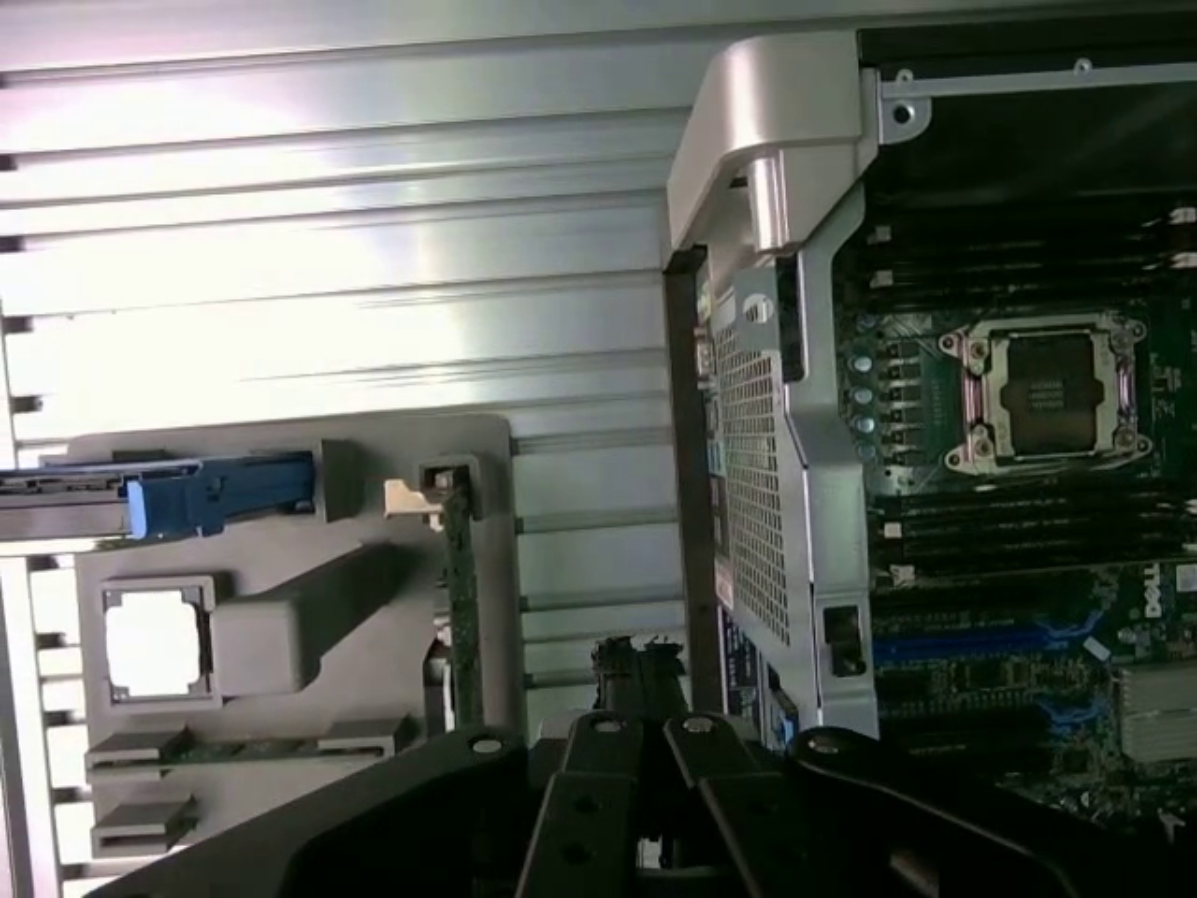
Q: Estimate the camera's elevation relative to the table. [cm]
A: 36.6
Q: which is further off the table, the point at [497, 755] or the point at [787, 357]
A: point at [497, 755]
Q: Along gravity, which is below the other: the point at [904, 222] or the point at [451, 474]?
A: point at [904, 222]
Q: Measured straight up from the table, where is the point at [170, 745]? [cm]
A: 2.2
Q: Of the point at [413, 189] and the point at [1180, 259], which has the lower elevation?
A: point at [413, 189]
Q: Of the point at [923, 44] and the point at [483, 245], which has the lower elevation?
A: point at [483, 245]
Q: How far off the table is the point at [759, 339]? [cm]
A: 14.8
